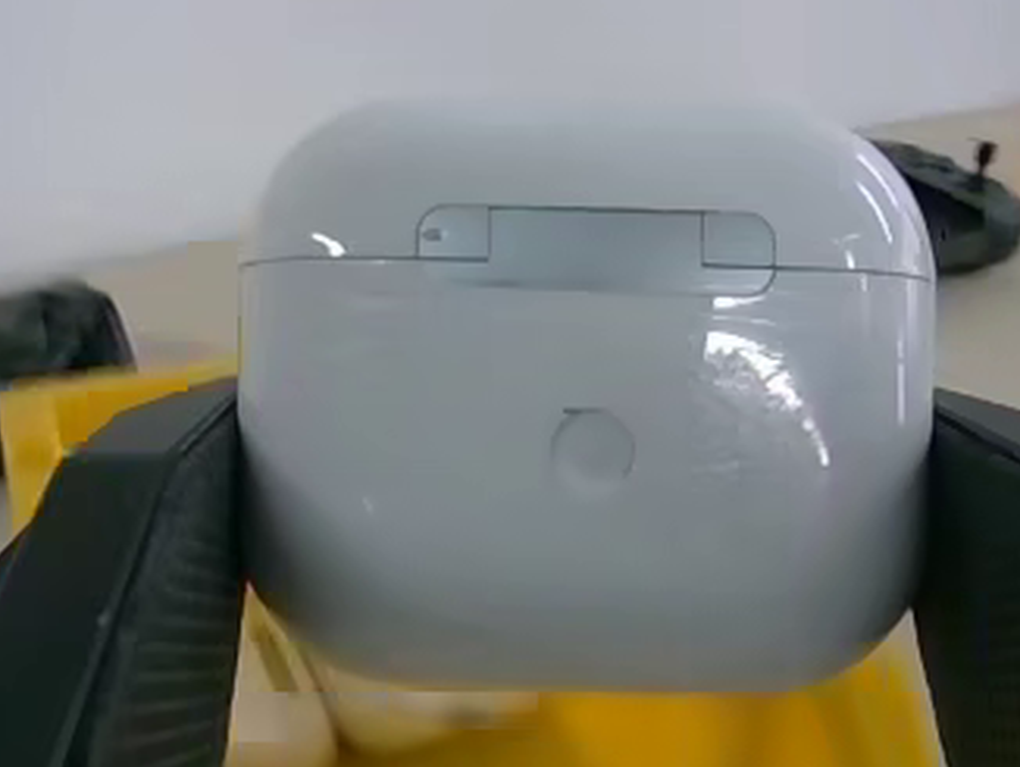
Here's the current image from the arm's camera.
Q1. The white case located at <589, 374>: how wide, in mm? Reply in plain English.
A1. For the white case located at <589, 374>, the width is 50 mm.

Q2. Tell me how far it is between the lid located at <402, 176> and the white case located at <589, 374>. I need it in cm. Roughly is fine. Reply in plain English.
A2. The lid located at <402, 176> and the white case located at <589, 374> sit about 2 cm from each other.

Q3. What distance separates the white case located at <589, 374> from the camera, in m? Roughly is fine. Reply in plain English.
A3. From the viewpoint of this photo, the white case located at <589, 374> is 0.09 m away.

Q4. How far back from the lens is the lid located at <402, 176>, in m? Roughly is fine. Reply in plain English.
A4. The z-distance from the camera to the lid located at <402, 176> is 0.09 m.

